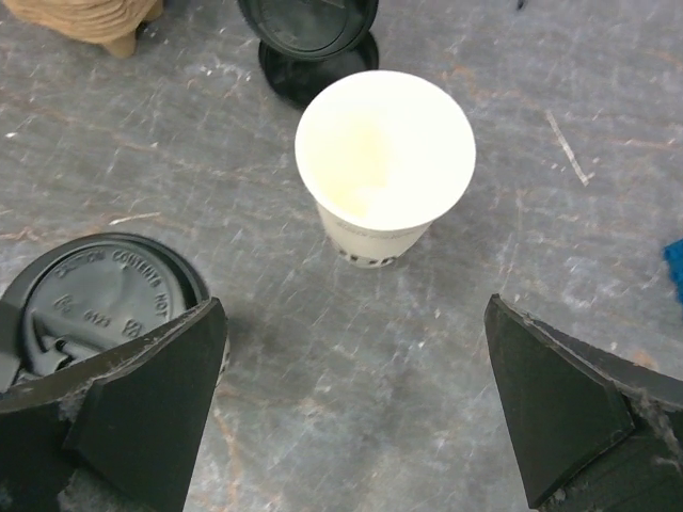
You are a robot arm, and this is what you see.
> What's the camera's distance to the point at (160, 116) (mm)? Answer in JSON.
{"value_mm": 358}
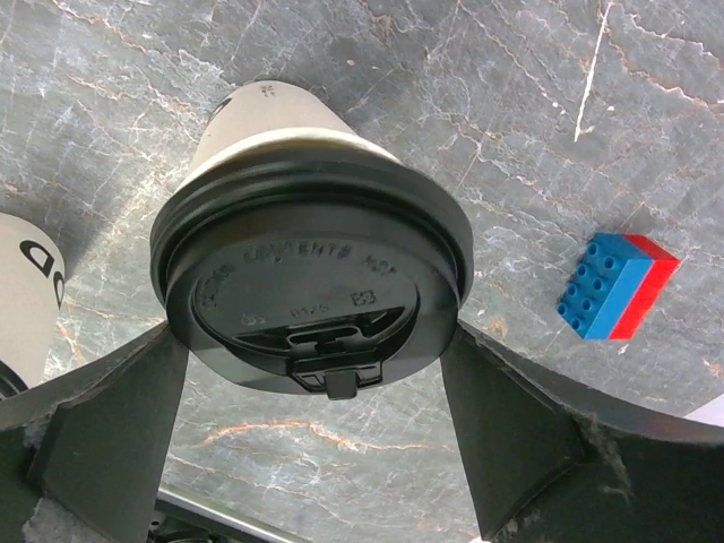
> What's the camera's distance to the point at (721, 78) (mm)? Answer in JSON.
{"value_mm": 288}
